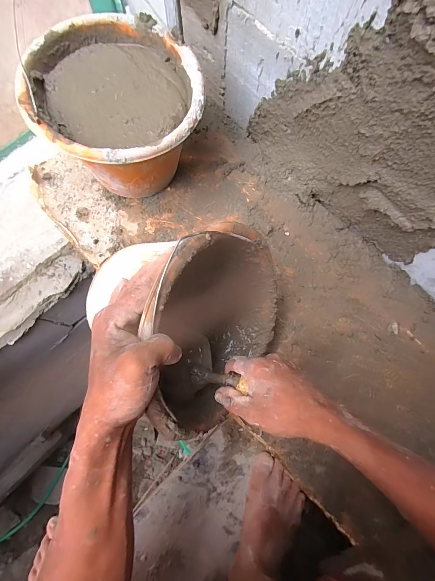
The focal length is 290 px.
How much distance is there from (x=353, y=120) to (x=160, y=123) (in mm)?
265

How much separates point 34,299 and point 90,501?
0.585 m

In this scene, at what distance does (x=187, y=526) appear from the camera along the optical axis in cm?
48.1

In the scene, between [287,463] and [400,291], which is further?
[400,291]

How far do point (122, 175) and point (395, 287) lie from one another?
0.514 meters

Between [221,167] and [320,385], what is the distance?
443 mm

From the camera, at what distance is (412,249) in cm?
48.8

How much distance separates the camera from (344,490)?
0.471m

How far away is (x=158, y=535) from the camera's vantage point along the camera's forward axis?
0.474 meters

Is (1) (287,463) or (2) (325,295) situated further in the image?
(2) (325,295)

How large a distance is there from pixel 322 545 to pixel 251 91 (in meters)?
0.761

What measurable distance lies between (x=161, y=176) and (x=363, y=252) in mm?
397

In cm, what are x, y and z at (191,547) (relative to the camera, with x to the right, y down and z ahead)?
(-4.2, 41.7, 47.9)

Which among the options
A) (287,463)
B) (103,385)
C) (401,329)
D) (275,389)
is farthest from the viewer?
(401,329)

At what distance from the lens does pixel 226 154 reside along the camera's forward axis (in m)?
0.587

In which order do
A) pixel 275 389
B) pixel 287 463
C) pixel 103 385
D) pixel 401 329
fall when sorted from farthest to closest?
pixel 401 329, pixel 287 463, pixel 275 389, pixel 103 385

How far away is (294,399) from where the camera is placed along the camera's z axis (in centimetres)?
28.7

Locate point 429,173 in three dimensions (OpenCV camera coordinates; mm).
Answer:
(267, -147, 371)

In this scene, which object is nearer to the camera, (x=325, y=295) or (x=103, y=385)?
(x=103, y=385)

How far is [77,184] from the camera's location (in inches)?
21.84

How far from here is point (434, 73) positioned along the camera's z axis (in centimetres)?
28.9

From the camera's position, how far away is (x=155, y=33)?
44.0 centimetres

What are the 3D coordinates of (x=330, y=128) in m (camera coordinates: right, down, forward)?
(0.167, -0.238, 0.435)
